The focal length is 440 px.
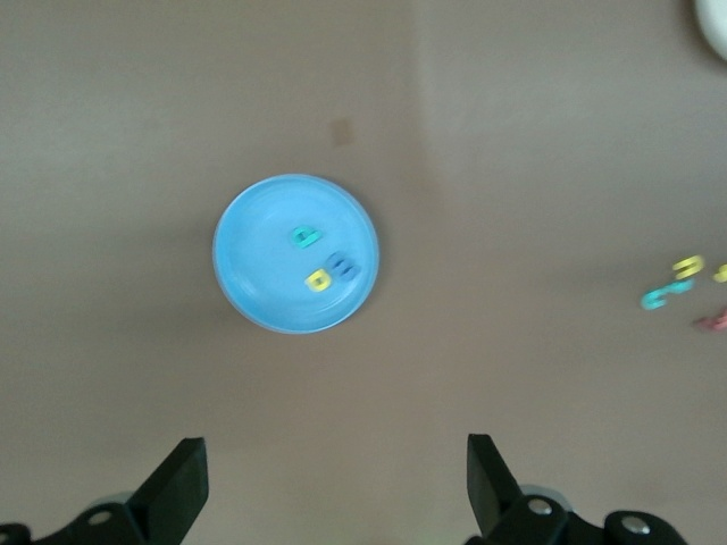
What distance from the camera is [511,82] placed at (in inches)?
20.12

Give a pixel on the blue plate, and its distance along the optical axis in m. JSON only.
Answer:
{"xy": [255, 244], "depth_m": 0.554}

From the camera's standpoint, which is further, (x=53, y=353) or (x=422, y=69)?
(x=53, y=353)

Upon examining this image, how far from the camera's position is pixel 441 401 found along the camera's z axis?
62.2cm

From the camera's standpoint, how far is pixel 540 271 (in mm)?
572

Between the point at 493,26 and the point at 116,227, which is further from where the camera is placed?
the point at 116,227

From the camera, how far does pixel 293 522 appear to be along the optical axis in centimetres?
67.7

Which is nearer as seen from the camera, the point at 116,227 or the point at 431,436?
the point at 116,227

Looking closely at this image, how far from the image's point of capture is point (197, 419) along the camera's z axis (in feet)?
2.06

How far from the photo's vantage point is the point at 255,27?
1.622 feet

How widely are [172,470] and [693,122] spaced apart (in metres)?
0.65

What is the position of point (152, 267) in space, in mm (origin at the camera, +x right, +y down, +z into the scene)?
(-278, -13, 568)

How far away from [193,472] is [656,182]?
1.986 ft

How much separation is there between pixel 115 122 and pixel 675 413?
2.767ft

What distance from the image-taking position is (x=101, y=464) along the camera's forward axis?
2.123 feet

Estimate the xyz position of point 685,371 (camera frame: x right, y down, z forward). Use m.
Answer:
(0.446, 0.132, 0.610)

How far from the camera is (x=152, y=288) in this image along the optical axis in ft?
1.89

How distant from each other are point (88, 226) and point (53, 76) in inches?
6.91
